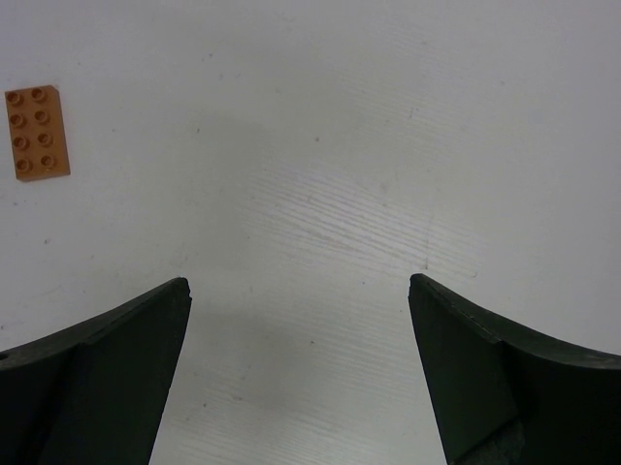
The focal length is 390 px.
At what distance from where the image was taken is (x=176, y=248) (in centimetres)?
27.0

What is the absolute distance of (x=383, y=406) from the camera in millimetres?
270

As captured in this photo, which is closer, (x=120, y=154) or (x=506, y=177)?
(x=120, y=154)

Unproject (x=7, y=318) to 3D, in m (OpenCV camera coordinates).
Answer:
(-0.207, 0.056, 0.257)

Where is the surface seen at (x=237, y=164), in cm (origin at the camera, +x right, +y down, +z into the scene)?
(-5.5, -5.2, 27.9)

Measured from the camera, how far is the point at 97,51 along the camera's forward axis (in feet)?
0.915

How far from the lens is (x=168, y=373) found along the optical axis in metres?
0.127

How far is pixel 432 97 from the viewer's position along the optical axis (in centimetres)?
29.5

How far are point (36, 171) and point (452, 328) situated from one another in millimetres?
284

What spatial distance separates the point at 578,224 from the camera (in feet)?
0.964

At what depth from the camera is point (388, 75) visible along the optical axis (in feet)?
0.964

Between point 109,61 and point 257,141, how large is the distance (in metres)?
0.124

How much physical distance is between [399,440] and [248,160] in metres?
0.227

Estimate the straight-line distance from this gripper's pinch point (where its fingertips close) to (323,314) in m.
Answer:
0.130

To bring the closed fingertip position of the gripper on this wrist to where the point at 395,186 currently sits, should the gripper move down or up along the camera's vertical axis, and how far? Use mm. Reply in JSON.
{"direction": "up", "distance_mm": 56}

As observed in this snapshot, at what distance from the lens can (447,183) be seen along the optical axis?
289 millimetres

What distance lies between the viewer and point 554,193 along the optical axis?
0.295m

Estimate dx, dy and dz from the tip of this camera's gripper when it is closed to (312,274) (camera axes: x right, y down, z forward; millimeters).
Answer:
(5, 9, 126)

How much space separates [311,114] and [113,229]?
6.50 inches

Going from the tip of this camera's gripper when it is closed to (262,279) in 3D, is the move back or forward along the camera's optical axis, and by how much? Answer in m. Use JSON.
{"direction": "forward", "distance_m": 0.123}

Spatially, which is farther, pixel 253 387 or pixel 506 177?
pixel 506 177

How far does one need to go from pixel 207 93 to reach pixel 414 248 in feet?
0.627

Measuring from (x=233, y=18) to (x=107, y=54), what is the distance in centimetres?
9.7

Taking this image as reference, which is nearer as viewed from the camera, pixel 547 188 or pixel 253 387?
pixel 253 387

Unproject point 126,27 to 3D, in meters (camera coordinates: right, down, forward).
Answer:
(-0.138, -0.155, 0.282)
